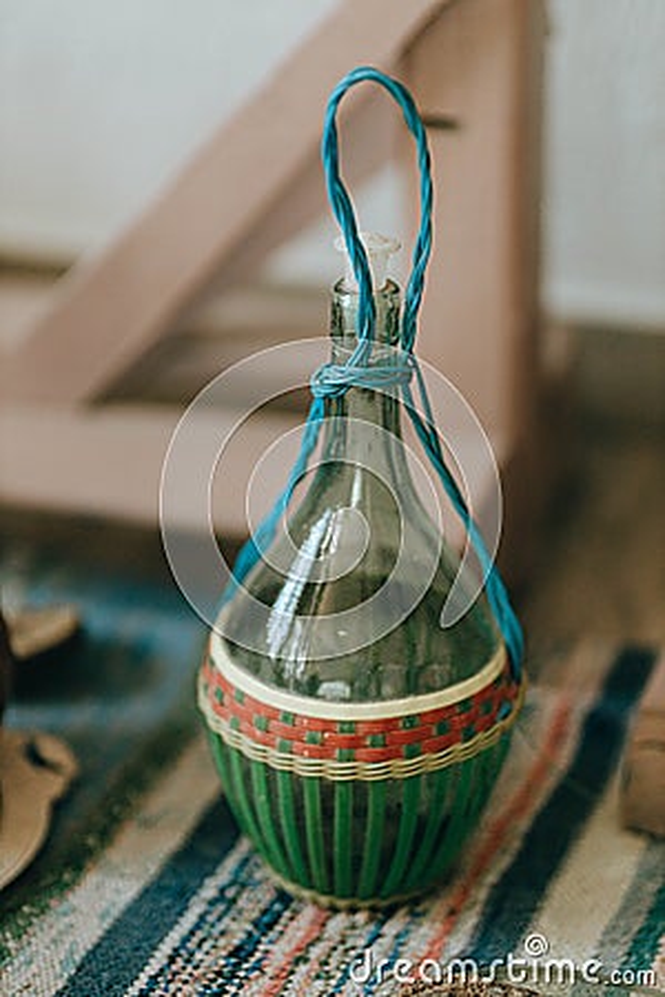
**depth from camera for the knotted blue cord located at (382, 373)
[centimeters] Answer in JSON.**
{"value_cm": 107.5}

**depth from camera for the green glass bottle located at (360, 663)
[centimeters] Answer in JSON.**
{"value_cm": 108.7}

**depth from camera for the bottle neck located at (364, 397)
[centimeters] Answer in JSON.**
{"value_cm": 108.2}

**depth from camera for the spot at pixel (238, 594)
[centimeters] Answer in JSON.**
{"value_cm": 113.6}

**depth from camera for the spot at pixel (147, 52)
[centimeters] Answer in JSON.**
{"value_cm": 143.5}

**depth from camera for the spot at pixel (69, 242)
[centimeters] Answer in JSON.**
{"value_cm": 157.5}

